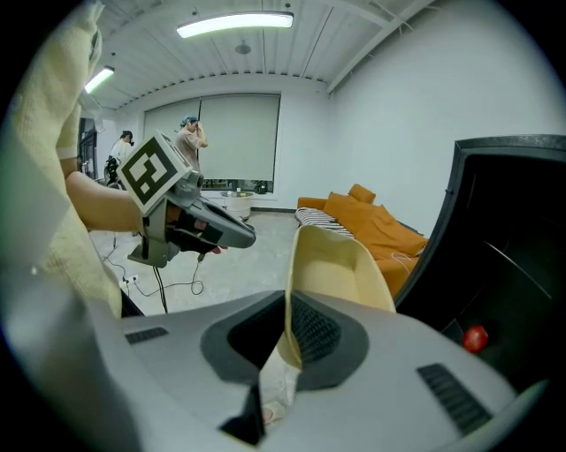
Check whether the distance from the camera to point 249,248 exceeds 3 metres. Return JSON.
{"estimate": false}
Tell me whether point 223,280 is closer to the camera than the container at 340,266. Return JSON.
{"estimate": false}
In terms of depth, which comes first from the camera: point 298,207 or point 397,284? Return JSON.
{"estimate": "point 397,284"}
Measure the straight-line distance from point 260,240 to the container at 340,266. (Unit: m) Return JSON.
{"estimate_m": 1.62}
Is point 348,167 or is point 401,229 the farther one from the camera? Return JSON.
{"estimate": "point 348,167"}
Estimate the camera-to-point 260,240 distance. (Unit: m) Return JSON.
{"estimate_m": 1.73}
